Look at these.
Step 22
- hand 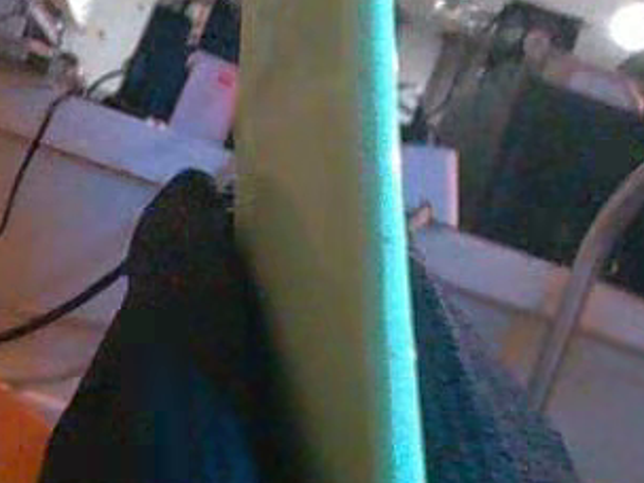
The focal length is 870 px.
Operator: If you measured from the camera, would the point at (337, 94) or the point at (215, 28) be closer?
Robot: point at (337, 94)
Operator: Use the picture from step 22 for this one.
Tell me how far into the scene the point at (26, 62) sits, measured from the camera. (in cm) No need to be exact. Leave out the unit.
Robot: 51
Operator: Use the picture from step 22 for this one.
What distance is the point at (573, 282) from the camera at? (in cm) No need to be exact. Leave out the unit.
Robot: 60
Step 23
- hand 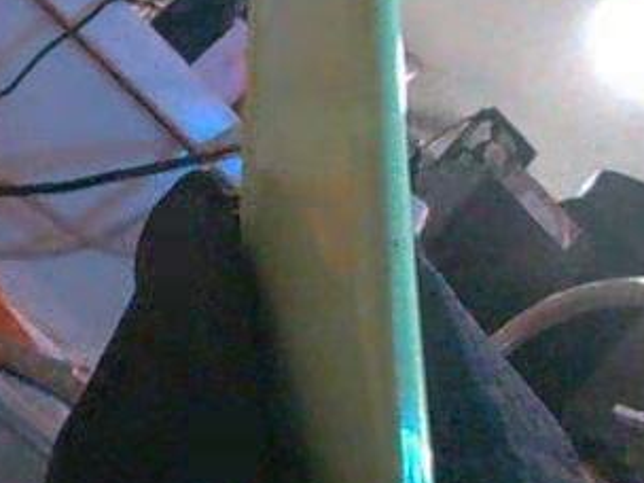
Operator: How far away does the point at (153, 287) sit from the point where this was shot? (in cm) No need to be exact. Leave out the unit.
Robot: 7
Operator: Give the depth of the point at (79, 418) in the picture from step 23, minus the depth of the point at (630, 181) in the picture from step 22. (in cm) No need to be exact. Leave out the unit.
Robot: -48
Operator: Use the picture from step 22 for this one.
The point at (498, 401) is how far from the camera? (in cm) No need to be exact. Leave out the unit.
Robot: 7
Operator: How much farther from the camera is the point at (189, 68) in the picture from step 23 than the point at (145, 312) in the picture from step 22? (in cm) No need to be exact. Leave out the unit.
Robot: 49
